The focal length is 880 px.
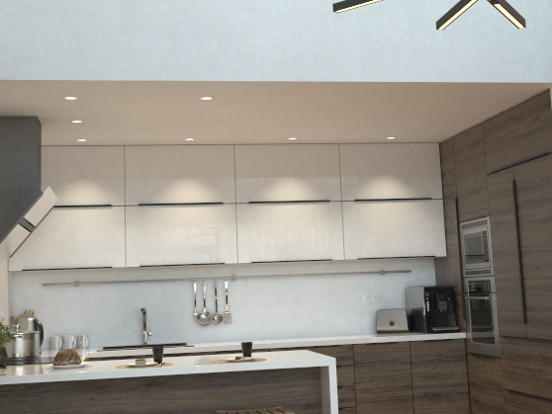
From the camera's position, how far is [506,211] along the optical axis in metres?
6.04

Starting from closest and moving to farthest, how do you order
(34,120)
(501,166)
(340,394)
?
(34,120) < (501,166) < (340,394)

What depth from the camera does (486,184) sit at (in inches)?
251

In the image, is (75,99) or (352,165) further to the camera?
(352,165)

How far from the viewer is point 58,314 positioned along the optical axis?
6938 mm

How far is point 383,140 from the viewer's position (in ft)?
23.3

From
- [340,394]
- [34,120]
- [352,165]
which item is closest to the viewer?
[34,120]

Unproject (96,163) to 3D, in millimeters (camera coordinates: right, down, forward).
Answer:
(-1386, -338, 6790)

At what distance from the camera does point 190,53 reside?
16.0 ft

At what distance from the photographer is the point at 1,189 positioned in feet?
18.3

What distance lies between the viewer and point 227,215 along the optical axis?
6.92 metres

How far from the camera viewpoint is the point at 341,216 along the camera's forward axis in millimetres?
7074

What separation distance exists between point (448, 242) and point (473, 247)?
53cm

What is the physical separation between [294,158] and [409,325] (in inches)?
66.8

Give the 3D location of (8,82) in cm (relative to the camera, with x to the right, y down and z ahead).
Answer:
(-145, -68, 475)

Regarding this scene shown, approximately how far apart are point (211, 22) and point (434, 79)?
4.42ft

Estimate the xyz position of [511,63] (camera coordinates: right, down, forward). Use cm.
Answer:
(142, -86, 520)

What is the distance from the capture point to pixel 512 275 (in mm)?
5988

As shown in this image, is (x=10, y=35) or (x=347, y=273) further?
(x=347, y=273)

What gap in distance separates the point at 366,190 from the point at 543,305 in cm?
199

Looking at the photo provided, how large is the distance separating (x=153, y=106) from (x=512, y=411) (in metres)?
3.18

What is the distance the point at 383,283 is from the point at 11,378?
3645 millimetres

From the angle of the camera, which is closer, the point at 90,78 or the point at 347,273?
the point at 90,78
